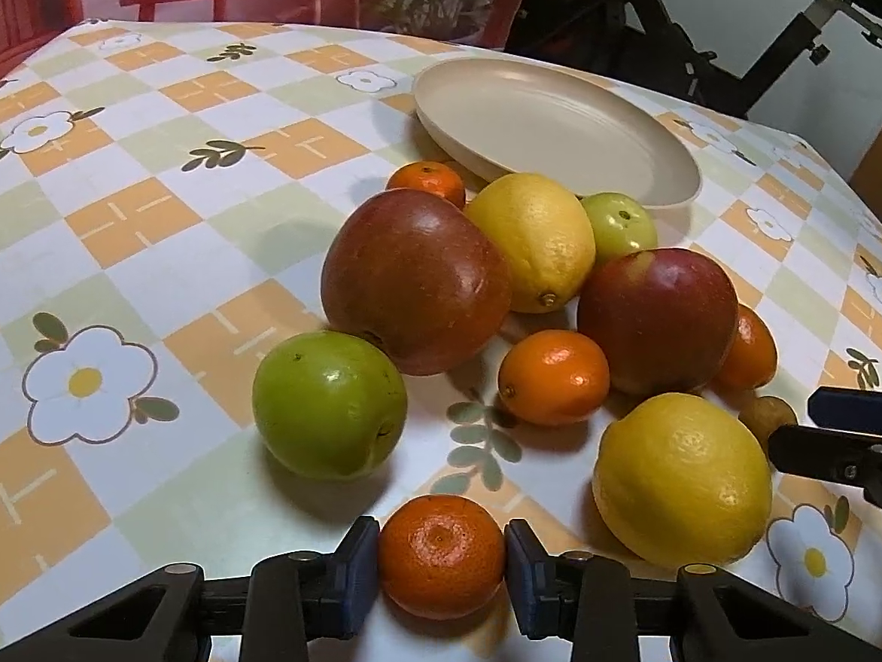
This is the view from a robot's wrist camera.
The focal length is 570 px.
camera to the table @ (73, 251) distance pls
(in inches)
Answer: Around 8.6 in.
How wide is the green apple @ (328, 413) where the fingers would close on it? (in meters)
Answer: Close to 0.046 m.
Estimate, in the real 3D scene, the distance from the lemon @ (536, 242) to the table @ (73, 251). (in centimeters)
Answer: Estimated: 21.0 cm.
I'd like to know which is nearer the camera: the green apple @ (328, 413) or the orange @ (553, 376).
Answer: The green apple is nearer the lens.
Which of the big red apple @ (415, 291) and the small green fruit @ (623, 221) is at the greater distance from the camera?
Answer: The small green fruit, I'd say.
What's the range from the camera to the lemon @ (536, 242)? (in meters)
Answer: Close to 0.208 m.
